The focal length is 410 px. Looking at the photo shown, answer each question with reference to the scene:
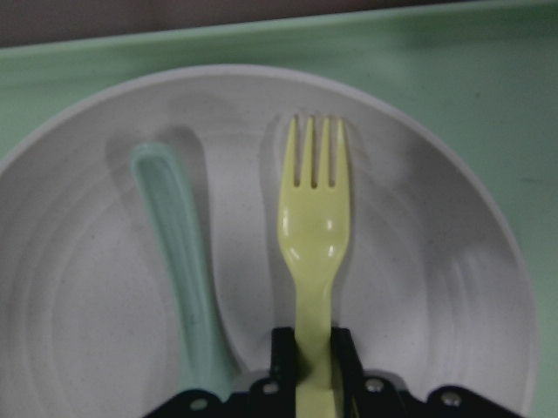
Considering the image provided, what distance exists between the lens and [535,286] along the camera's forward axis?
0.518ft

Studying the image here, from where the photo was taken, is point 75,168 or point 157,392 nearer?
point 75,168

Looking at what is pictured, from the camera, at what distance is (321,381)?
14.8cm

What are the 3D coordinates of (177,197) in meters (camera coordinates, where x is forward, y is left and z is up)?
(0.139, 0.035, 0.005)

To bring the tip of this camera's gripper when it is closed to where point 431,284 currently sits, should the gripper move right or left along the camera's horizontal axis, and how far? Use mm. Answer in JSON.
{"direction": "right", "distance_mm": 45}

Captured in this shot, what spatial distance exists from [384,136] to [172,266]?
0.283 ft

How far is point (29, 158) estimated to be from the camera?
0.397ft

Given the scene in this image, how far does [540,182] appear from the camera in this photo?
15.2cm

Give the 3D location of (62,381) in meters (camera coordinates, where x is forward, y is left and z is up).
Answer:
(0.151, 0.082, -0.064)

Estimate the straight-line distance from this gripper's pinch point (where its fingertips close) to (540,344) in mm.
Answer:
92

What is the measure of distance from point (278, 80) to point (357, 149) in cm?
3.7

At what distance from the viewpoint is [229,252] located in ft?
0.483

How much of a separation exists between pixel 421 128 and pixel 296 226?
2.07 inches

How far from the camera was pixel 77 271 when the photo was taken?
0.145 metres

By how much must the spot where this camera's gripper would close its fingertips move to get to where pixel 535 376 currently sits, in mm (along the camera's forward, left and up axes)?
(3, -92, -10)

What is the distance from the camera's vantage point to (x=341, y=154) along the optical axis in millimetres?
140

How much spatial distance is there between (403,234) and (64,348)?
0.132m

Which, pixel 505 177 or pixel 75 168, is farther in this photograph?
pixel 505 177

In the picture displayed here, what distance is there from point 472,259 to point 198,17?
0.434 ft

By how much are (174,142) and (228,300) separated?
0.197 ft

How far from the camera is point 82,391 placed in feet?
0.500

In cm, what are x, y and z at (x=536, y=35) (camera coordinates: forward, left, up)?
(14.5, -9.3, 6.3)

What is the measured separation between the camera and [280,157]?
0.467 ft
